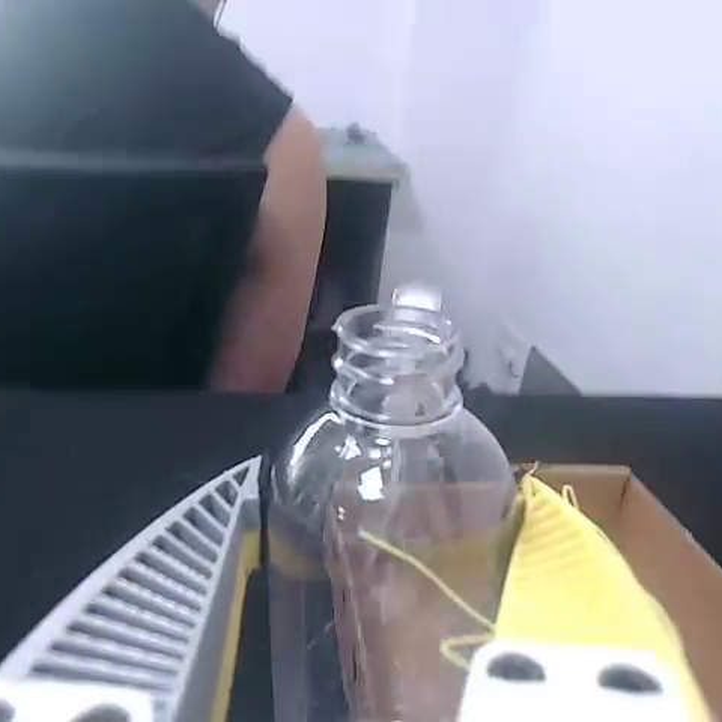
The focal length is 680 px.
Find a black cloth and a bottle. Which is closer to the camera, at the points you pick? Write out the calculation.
Black cloth: pixel (84, 75), depth ≈ 51.1 cm
Bottle: pixel (391, 519), depth ≈ 10.6 cm
Compare the depths: 10.6 < 51.1
Closer to the camera: bottle
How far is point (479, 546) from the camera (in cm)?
10.7
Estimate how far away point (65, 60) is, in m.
0.503
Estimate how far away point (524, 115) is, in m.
1.364
